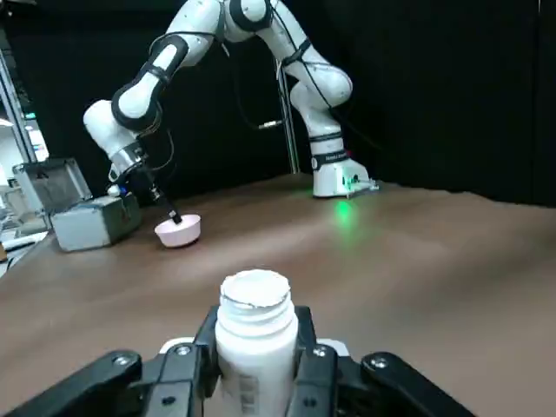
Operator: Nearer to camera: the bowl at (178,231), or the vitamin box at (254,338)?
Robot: The vitamin box.
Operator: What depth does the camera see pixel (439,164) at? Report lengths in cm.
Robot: 96.7 cm.
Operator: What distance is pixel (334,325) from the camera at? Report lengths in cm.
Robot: 43.8 cm.
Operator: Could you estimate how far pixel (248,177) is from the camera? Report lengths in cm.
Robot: 175.1 cm.
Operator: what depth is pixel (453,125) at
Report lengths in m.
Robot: 0.888 m.
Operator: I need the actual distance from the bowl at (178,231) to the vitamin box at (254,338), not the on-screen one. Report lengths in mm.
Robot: 779 mm.
